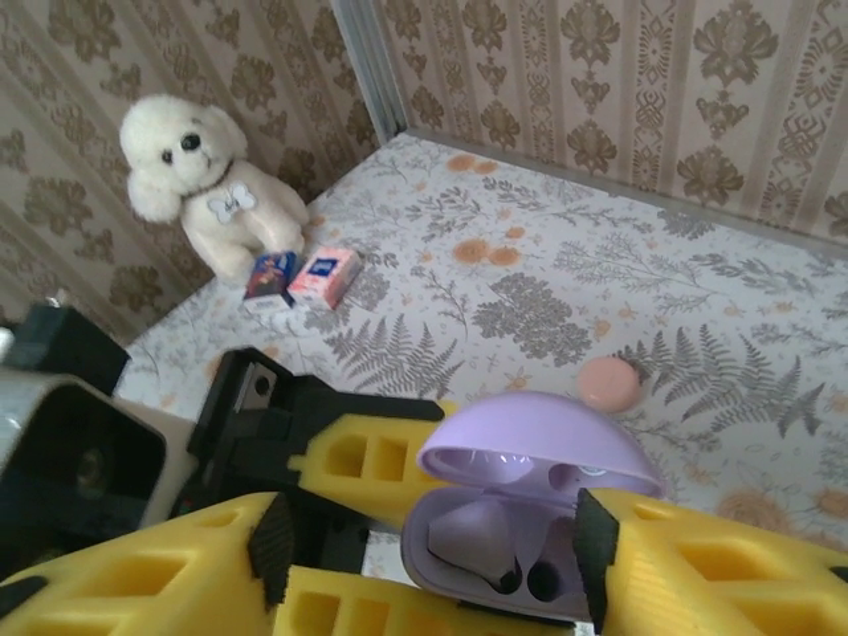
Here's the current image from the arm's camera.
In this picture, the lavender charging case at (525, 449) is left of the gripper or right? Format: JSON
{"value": "right"}
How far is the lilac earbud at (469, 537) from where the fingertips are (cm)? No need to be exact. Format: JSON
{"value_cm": 1}
